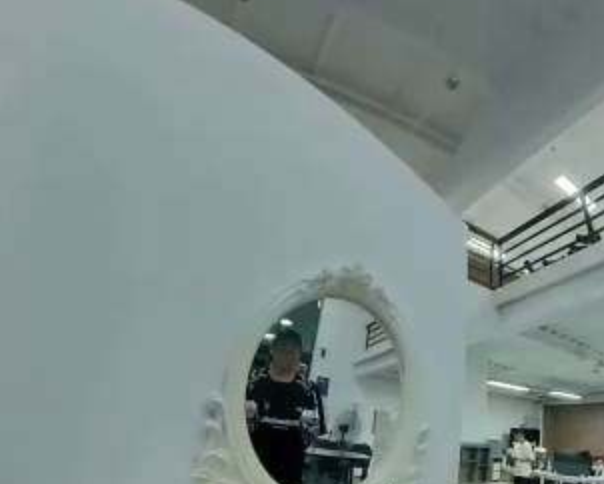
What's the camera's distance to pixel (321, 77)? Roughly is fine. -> 463 centimetres
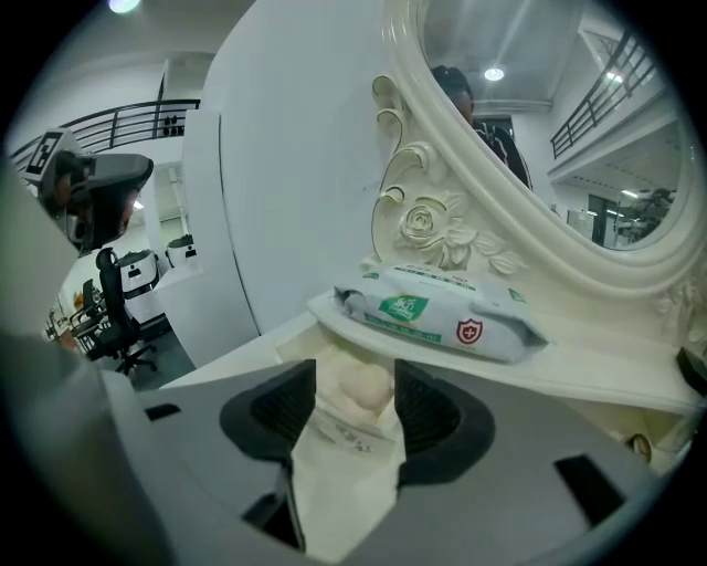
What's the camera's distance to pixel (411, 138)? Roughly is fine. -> 17 centimetres
